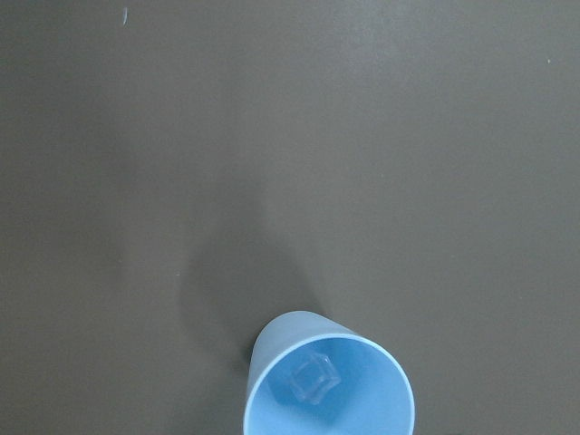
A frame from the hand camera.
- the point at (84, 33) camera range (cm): 23.8
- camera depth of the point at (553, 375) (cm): 29.5
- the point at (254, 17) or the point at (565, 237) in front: point at (254, 17)
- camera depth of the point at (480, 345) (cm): 28.5
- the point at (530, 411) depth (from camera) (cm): 29.2
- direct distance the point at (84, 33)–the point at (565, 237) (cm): 33.8
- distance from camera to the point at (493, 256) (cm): 28.7
